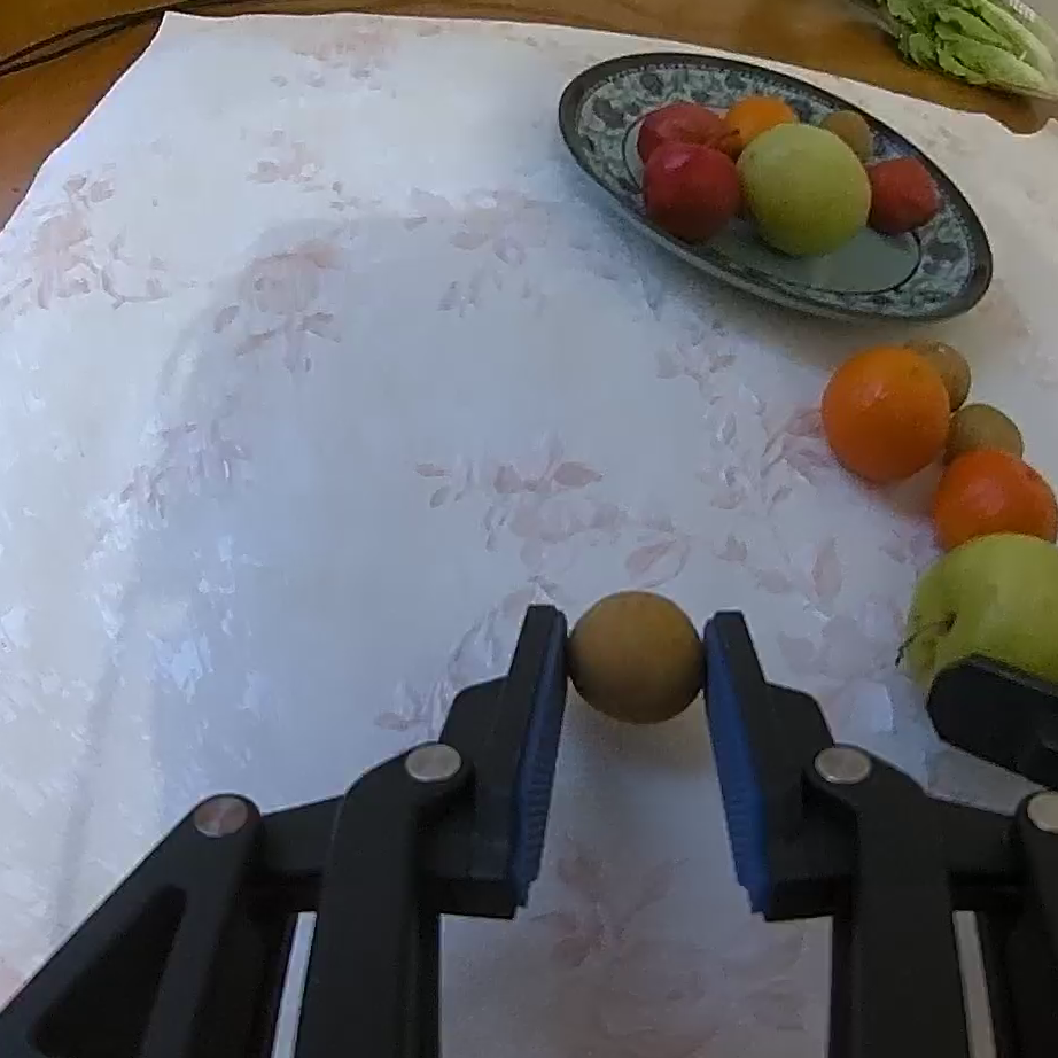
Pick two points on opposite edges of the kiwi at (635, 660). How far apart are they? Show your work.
True size ≈ 2.3 cm
Endpoints: (635, 591), (635, 723)
Size in pixels = 723 − 591 = 132 px
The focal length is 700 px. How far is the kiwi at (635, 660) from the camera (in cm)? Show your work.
Depth = focal length × true size / size in pixels = 700 × 2.3 / 132 = 12.2 cm
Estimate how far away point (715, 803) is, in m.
0.13
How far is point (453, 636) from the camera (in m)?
0.14
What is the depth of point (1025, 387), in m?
0.23
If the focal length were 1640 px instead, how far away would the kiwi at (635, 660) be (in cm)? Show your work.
Depth = focal length × true size / size in pixels = 1640 × 2.3 / 132 = 28.6 cm
